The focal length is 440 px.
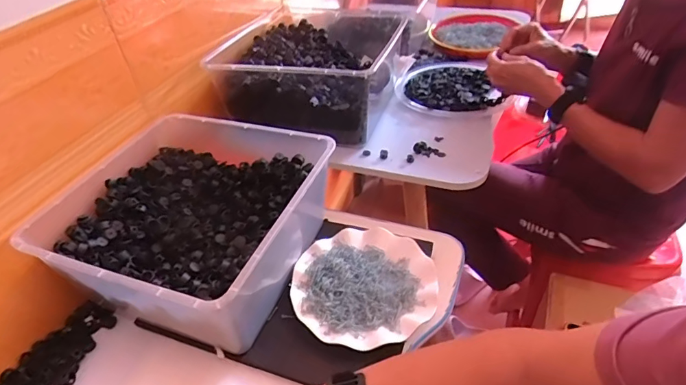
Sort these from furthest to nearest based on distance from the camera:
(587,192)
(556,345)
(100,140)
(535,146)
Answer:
(535,146), (587,192), (100,140), (556,345)

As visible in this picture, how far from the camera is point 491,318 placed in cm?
123.9

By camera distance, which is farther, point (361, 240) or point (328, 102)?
point (328, 102)

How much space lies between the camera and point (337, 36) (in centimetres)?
98.9

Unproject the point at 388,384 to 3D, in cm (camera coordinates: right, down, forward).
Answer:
(3.9, 16.4, 37.1)

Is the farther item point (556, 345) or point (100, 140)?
point (100, 140)

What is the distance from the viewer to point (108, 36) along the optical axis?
0.586m

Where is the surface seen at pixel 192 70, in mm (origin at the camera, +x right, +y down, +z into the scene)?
(-252, -204, 729)

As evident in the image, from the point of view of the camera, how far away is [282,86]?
0.712 metres

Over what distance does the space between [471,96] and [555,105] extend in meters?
0.185

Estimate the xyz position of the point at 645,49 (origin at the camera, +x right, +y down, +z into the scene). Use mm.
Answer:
(444, -210, 639)

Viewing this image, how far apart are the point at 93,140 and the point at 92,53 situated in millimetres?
114

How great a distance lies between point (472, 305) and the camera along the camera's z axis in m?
1.315

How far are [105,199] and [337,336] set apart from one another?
0.368 meters

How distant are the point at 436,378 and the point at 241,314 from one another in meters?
0.266

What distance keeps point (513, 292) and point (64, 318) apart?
1.009 meters

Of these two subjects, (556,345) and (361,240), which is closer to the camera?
(556,345)

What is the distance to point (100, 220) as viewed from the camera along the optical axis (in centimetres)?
58.8

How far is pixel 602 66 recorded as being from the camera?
76.1 cm

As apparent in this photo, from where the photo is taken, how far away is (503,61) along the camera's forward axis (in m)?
0.762

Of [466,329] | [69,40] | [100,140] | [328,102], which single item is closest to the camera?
[69,40]

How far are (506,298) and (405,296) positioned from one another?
0.746 metres

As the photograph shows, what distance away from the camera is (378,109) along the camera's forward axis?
0.852 meters
